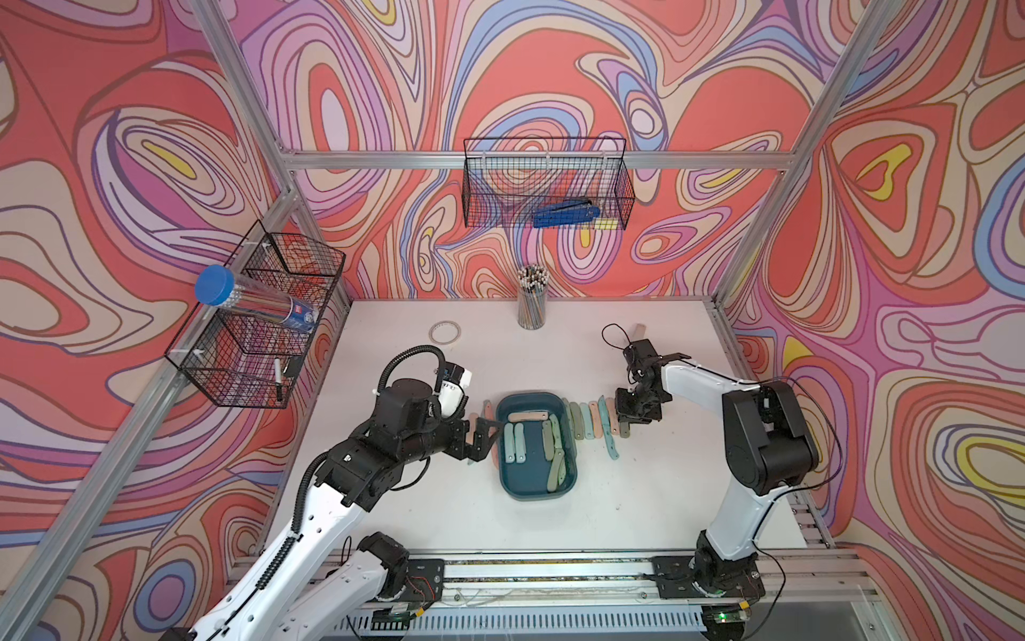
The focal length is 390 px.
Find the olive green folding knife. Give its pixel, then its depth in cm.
(580, 421), 96.3 cm
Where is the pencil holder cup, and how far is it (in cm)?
(532, 280), 101.8 cm
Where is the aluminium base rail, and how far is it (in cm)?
(399, 579), 66.7 cm
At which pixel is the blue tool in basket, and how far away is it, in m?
(585, 210), 0.877 m
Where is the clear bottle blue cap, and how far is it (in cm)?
(216, 285), 63.3 cm
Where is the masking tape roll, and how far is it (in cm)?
(444, 333), 115.1 cm
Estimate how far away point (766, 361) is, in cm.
105.3
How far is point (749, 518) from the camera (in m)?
0.568
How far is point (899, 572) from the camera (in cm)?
69.1
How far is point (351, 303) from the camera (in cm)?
123.1
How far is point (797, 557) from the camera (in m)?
0.789
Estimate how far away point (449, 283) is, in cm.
122.4
